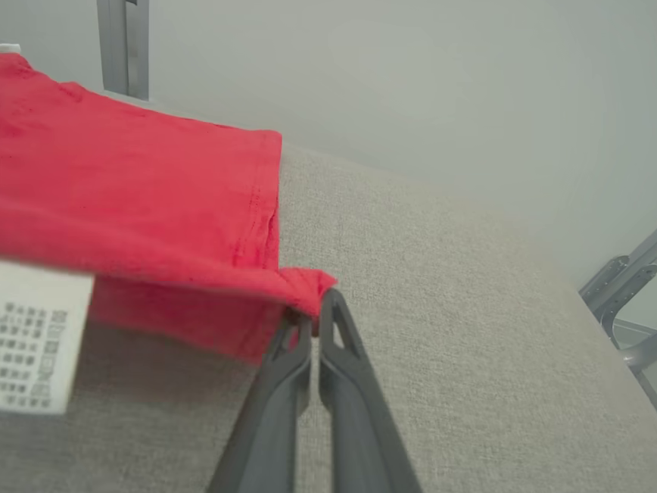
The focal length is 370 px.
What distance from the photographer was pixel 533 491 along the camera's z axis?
17.4 cm

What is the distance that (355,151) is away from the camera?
2.156 feet

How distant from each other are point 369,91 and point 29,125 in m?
0.481

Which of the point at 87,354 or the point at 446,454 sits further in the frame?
the point at 446,454

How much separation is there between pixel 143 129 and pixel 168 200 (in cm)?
8.6

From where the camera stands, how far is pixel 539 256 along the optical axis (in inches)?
14.32

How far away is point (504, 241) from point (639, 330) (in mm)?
722

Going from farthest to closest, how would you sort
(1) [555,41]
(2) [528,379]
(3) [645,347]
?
(3) [645,347]
(1) [555,41]
(2) [528,379]

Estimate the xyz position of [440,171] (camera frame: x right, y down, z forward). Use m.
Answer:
(0.197, -0.132, 0.675)

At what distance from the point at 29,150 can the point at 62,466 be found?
0.575ft

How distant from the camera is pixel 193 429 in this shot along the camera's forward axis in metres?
0.142

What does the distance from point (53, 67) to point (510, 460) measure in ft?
2.497

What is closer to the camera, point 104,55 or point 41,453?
point 41,453

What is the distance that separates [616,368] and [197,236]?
0.293 metres

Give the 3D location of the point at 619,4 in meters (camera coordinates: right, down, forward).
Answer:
(0.392, -0.325, 0.502)

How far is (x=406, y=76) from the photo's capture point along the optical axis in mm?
575

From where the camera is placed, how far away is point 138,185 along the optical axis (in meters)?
0.217

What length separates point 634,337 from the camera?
830mm

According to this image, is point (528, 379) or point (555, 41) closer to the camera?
point (528, 379)

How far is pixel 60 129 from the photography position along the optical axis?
226 mm

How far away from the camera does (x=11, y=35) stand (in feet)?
1.749

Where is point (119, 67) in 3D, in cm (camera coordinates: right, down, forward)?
(-33.7, -28.8, 57.6)

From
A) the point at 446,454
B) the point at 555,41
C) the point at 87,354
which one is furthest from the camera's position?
the point at 555,41
